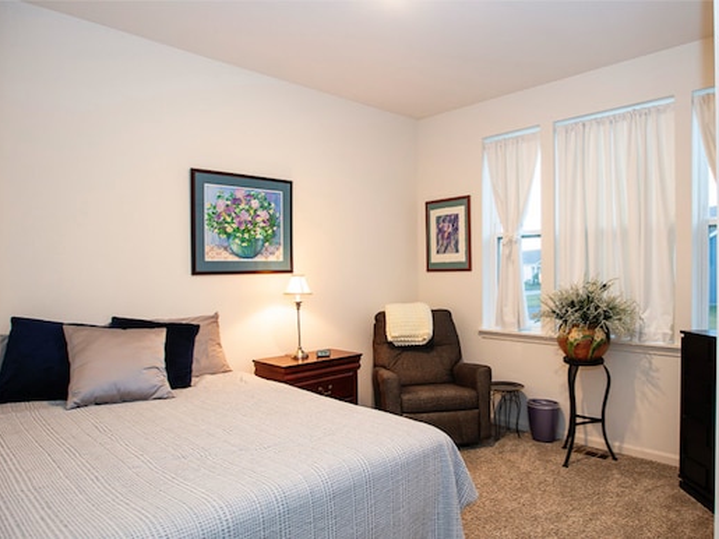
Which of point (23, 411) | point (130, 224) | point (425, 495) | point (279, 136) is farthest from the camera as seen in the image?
point (279, 136)

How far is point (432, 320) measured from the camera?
14.2ft

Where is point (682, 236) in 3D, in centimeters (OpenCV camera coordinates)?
(211, -21, 340)

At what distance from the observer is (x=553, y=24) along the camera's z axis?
306 cm

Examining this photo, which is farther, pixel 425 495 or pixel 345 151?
pixel 345 151

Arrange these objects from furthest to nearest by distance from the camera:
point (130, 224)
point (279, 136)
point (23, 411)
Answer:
point (279, 136) > point (130, 224) > point (23, 411)

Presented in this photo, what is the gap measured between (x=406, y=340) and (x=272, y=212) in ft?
4.79

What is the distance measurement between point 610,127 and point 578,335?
1.55 metres

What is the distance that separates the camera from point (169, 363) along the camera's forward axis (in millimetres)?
2899

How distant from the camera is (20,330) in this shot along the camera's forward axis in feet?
8.68

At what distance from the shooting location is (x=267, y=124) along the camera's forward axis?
3.91m

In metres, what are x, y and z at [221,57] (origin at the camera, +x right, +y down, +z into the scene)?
(-0.94, -1.44, 3.58)

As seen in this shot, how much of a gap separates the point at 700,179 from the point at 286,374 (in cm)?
297

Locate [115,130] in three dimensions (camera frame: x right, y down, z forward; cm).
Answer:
(-146, -83, 316)

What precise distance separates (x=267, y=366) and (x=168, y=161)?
1496 millimetres

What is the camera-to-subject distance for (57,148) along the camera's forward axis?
2.95 m

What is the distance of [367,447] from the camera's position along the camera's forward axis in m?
1.90

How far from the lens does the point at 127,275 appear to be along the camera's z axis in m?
3.20

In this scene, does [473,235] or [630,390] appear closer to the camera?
[630,390]

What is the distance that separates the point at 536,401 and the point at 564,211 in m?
1.50

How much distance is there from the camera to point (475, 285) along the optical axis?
180 inches

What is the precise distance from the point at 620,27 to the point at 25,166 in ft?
11.4

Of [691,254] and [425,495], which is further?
[691,254]
